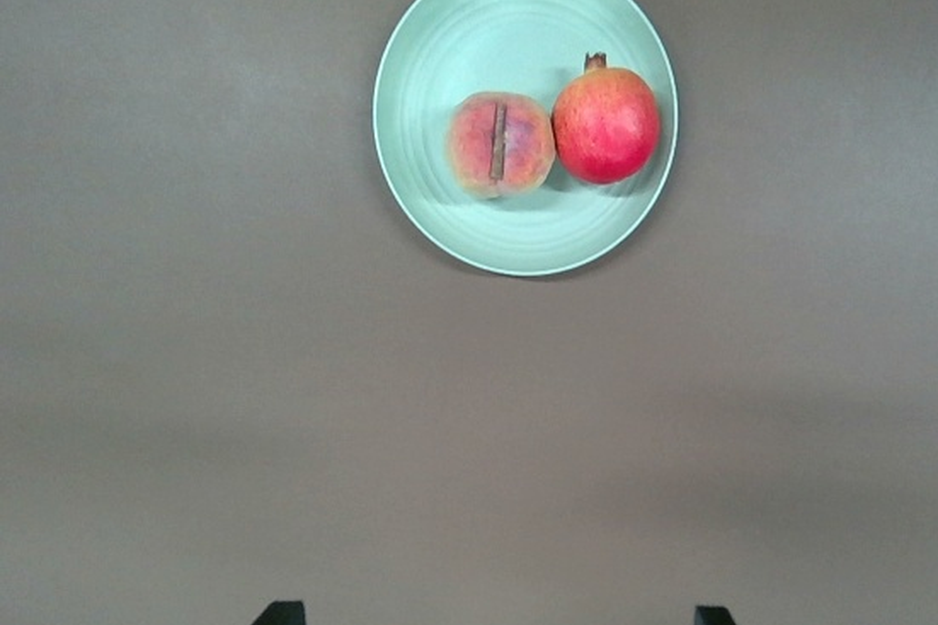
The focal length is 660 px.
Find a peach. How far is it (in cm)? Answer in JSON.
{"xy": [501, 149], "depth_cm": 45.0}
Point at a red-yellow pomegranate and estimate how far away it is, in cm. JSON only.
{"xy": [606, 126], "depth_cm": 44.9}
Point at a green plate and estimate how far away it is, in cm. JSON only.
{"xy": [489, 29], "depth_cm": 49.3}
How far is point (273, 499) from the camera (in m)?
0.583
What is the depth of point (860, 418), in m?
0.565
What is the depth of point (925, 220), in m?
0.529
